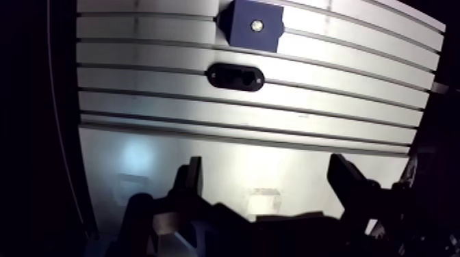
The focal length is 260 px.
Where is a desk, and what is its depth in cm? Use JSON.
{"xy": [287, 164], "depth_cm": 54.9}
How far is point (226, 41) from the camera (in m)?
0.444
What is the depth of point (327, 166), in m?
0.554
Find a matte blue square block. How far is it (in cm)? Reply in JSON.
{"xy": [240, 32], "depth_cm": 37.2}
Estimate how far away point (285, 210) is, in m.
0.609
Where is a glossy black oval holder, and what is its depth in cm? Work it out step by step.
Location: (236, 77)
Edges: (204, 73), (265, 80)
Size in pixels = √((265 - 204)² + (80 - 73)²) = 61 px
Physical size ≈ 11.0 cm
Distance = focal length · physical size / size in pixels = 260 · 11.0 / 61 = 46.9 cm
